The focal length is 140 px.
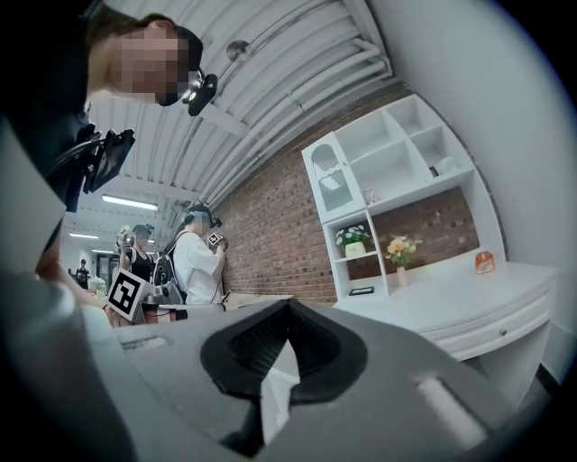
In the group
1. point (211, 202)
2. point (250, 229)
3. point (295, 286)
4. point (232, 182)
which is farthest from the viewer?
point (211, 202)

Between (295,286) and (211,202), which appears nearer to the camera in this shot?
(295,286)

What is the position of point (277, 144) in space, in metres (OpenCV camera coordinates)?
(-0.166, -1.158, 1.627)

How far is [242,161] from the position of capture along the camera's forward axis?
1720 mm

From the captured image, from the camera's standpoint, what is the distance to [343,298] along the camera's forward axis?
76.2cm

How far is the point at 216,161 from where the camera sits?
2049 mm

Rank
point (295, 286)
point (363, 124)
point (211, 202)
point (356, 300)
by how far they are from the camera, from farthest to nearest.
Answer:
point (211, 202)
point (295, 286)
point (363, 124)
point (356, 300)

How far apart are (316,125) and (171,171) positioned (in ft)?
8.15

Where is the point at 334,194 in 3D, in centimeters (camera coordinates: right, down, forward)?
(29.2, -24.0, 83.4)

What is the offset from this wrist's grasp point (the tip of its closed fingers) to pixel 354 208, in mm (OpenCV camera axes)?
(387, -186, 636)

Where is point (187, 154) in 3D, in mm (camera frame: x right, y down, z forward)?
(-1633, -1235, 1708)

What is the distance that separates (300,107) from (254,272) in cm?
203.0

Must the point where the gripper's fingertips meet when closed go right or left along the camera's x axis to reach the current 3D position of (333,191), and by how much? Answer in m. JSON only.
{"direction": "right", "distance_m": 0.291}

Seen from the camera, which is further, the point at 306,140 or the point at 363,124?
the point at 306,140

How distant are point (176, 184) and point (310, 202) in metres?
2.80

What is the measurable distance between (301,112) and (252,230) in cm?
155.5

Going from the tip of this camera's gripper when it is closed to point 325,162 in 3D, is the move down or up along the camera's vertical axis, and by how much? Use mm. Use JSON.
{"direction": "up", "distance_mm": 546}

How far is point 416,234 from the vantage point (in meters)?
0.75

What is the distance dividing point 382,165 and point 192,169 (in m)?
2.79

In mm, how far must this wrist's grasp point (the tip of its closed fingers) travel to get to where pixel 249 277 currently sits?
1860

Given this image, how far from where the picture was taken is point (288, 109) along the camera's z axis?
1.29 metres

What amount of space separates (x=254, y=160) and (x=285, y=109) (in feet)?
2.53

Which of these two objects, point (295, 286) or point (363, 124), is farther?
point (295, 286)

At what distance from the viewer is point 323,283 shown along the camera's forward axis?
1146 mm

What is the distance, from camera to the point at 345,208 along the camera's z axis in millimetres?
778

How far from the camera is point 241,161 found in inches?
67.65

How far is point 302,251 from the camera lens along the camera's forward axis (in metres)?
1.32
